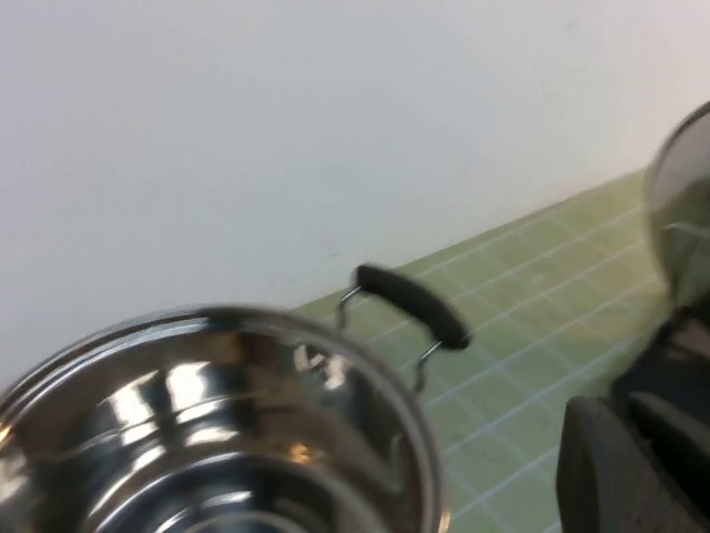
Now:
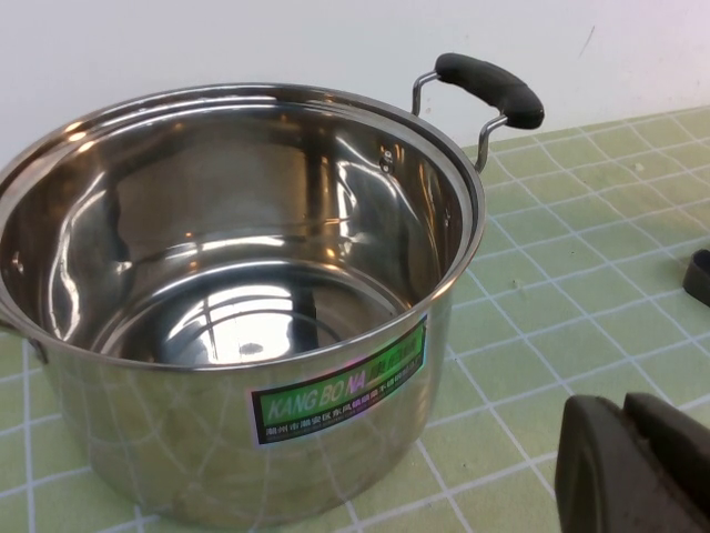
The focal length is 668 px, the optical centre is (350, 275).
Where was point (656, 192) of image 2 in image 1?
[556, 305]
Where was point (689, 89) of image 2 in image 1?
[562, 188]
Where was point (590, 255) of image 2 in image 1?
[516, 390]
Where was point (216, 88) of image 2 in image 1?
[137, 324]
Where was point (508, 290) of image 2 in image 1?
[454, 445]
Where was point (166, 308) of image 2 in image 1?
out of view
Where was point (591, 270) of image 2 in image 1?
[521, 407]
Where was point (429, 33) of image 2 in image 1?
[329, 195]
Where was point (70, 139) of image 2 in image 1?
out of view
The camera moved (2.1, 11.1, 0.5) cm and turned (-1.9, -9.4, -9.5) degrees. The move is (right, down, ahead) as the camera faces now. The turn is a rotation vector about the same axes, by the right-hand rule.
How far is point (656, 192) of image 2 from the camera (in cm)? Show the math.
In image 1: (556, 305)
Lens distortion: small
With the camera's turn undone = (556, 305) rotated by (1.9, 9.4, 9.5) degrees = (676, 329)
Parallax in y = 329 - 192 = 137 px
Pixels from centre = 329 - 275 = 54 px
Depth = (focal length · move down - pixels from centre · move ahead) / parallax = (668 · 11.1 - 54 · 0.5) / 137 = (7414.8 - 27) / 137 = 7387.8 / 137 = 53.9 cm
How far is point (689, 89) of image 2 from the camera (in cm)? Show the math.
In image 1: (562, 188)
Lens distortion: small
With the camera's turn undone = (562, 188) rotated by (1.9, 9.4, 9.5) degrees = (706, 207)
Parallax in y = 207 - 89 = 118 px
Pixels from centre = 207 - 275 = -68 px
Depth = (focal length · move down - pixels from centre · move ahead) / parallax = (668 · 11.1 - (-68) · 0.5) / 118 = (7414.8 - (-34)) / 118 = 7448.8 / 118 = 63.1 cm
